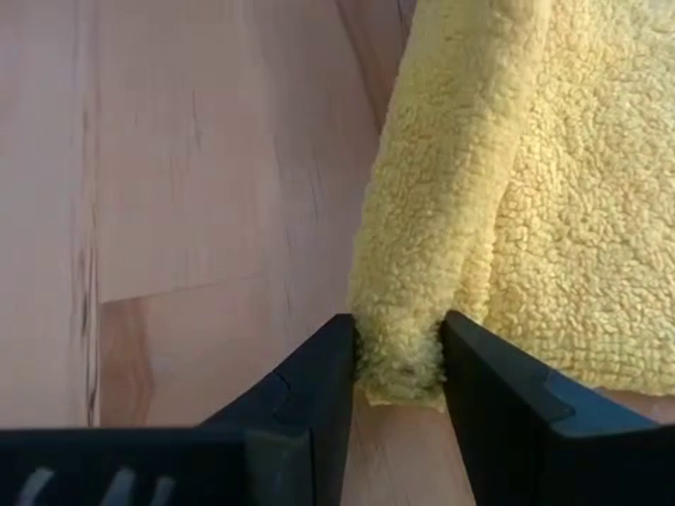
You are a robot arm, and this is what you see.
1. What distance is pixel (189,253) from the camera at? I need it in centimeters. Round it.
Maybe 12 centimeters.
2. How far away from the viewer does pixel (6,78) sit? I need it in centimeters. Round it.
It's about 14 centimeters away.
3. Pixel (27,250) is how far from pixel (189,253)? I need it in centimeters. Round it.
Close to 4 centimeters.
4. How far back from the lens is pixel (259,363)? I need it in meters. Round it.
The depth is 0.11 meters.
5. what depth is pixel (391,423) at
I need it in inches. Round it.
Roughly 4 inches.
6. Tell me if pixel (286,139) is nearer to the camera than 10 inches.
Yes.
